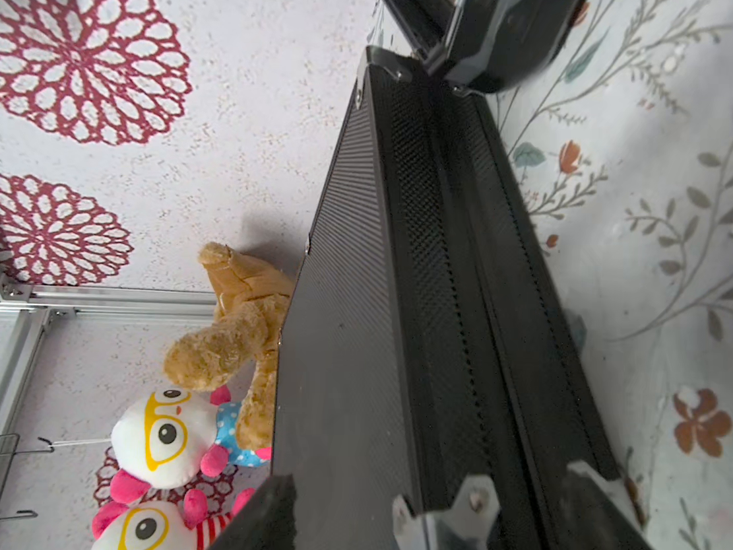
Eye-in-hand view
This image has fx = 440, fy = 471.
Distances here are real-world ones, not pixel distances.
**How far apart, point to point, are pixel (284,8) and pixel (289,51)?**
Looks like 42 mm.

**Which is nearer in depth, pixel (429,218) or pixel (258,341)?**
Looks like pixel (429,218).

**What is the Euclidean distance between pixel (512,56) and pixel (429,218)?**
Roughly 65 mm in a straight line.

